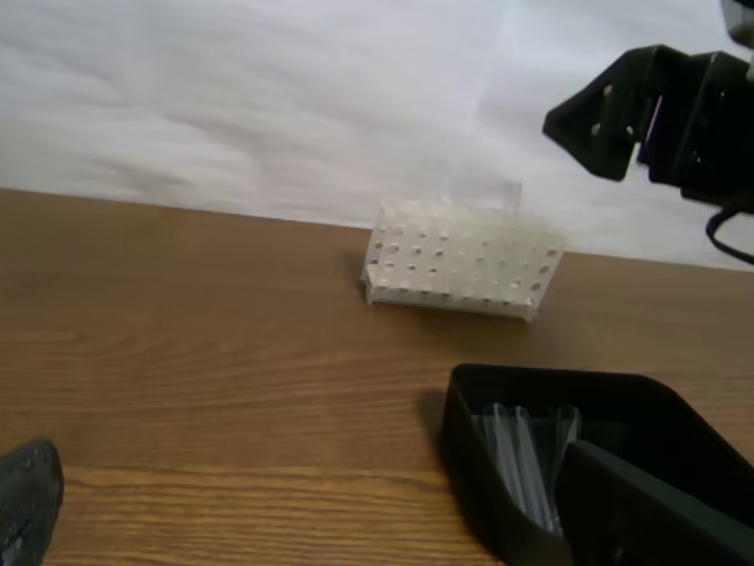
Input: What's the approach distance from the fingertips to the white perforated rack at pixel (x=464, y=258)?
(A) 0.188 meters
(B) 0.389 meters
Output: B
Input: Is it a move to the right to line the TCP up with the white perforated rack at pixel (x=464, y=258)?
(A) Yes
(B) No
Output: A
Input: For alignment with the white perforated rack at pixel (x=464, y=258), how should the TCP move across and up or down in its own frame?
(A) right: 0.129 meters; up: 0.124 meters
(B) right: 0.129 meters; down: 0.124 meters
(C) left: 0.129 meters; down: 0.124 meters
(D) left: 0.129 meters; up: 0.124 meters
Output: B
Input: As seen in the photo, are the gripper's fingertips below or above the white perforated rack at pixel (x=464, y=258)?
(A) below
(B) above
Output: A
